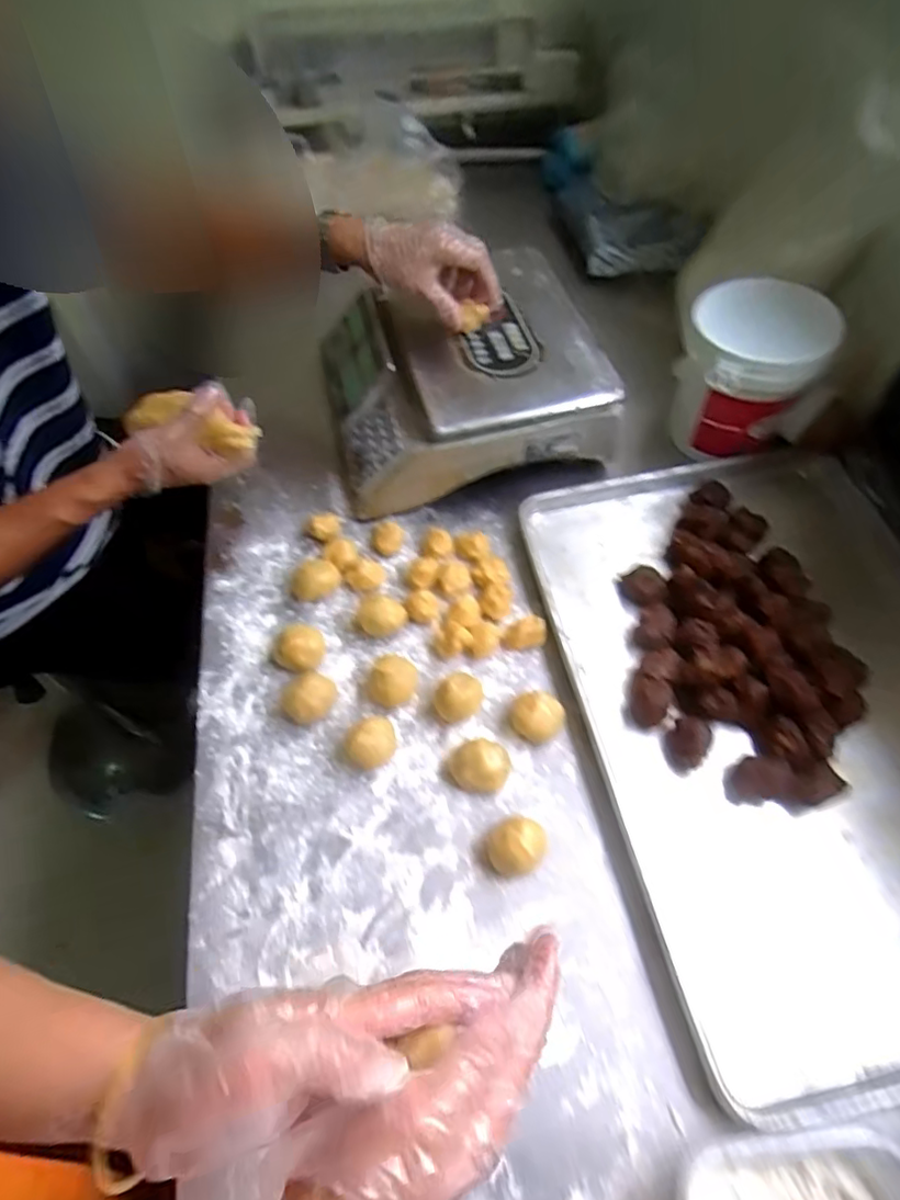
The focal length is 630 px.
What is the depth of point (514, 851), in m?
0.541
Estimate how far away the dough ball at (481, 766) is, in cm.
59.5
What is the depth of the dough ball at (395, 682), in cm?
63.8
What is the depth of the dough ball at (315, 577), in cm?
70.5
